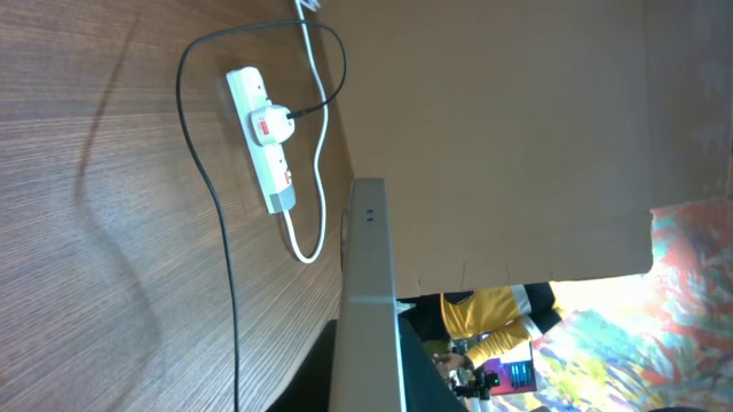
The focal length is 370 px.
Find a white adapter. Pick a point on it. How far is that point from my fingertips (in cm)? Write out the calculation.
Where the fingertips would meet: at (363, 338), depth ≈ 9.5 cm
White adapter: at (268, 127), depth ≈ 48.6 cm
Forward = object depth - fingertip depth = 48.6 - 9.5 = 39.1 cm
Right of the fingertips ≈ -12.9 cm
Down from the fingertips ≈ -13.8 cm
Total distance = sqrt(forward^2 + right^2 + down^2) = sqrt(39.1^2 + (-12.9)^2 + (-13.8)^2) = 43.4 cm
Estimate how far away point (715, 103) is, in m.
0.722
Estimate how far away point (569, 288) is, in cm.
239.5
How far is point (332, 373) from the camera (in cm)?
6.7
